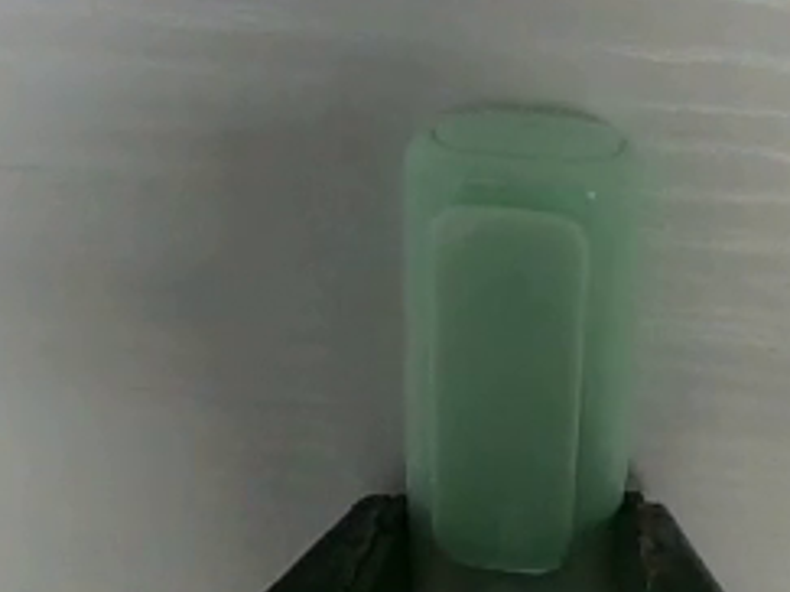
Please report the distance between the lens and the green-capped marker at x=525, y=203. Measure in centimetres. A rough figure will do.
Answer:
12
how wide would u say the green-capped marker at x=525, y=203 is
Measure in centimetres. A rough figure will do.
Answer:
2
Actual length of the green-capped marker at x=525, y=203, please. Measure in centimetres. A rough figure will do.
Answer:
5
